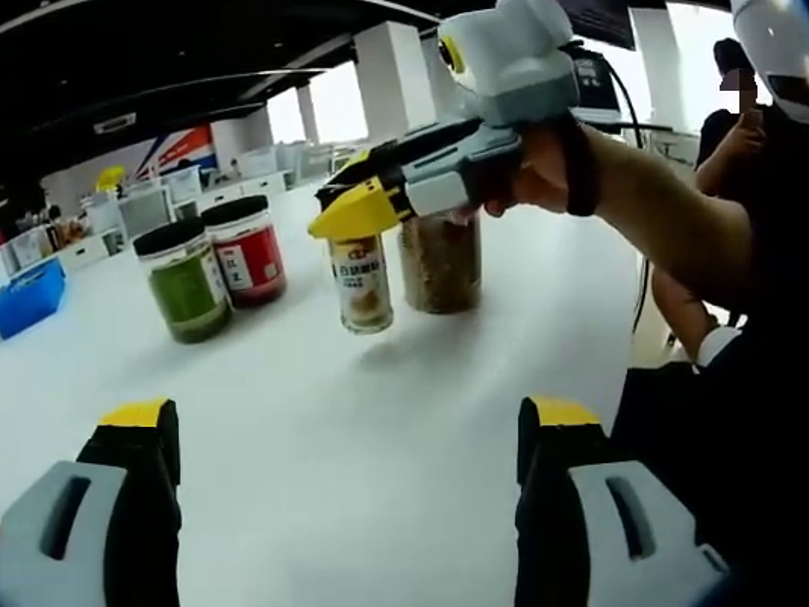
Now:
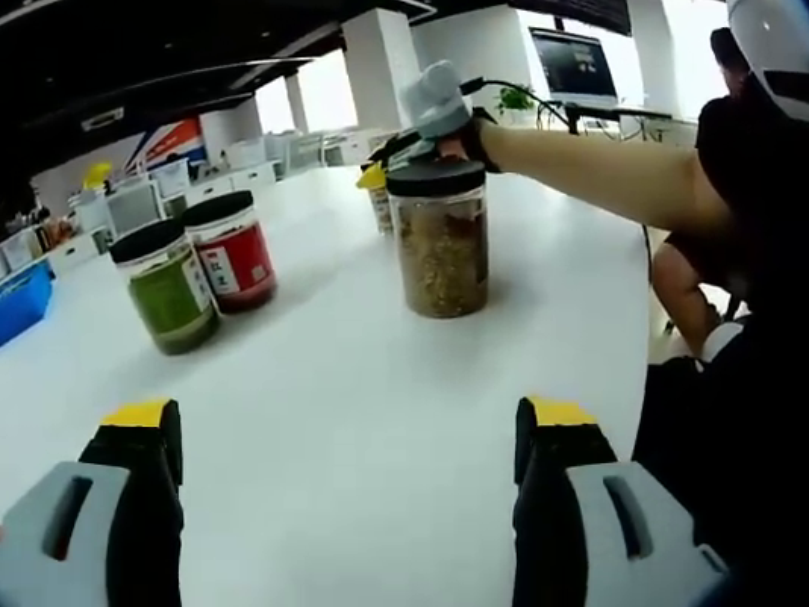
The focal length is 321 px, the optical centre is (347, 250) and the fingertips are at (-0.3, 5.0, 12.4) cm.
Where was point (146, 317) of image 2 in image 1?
[163, 306]
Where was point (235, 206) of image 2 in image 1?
[250, 209]
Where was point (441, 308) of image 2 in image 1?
[437, 304]
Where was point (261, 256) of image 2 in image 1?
[274, 255]
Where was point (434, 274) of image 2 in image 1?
[430, 273]
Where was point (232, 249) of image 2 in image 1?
[247, 247]
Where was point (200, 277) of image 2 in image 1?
[216, 273]
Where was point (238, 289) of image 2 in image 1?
[252, 285]
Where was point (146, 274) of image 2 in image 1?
[167, 267]
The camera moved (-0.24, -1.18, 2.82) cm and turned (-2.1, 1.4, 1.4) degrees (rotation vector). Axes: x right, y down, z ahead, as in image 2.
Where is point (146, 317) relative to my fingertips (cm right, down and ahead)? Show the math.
Same point in image 1: (163, 306)
Lens distortion: too large to triangulate
Depth ~ 26.7 cm
Right of the camera ~ -19.9 cm
Down from the camera ~ 6.5 cm
From the fingertips = (right, down, depth) - fingertips = (-19.9, 6.5, 26.7) - (-0.3, 5.0, 12.4) = (-19.6, 1.5, 14.3) cm
Would closing now pinch that exact spot? no
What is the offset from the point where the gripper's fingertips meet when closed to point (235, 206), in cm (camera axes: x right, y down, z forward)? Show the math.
Same point in image 1: (250, 209)
Lens distortion: small
Without the rotation = (250, 209) rotated by (2.1, -1.4, -1.4) degrees = (240, 199)
Shift in y = 199 - 206 = -7 px, too small to triangulate
Depth ~ 32.3 cm
Right of the camera ~ -11.9 cm
Down from the camera ~ -4.7 cm
From the fingertips = (right, down, depth) - fingertips = (-11.9, -4.7, 32.3) - (-0.3, 5.0, 12.4) = (-11.6, -9.7, 19.9) cm
Would closing now pinch that exact spot? no
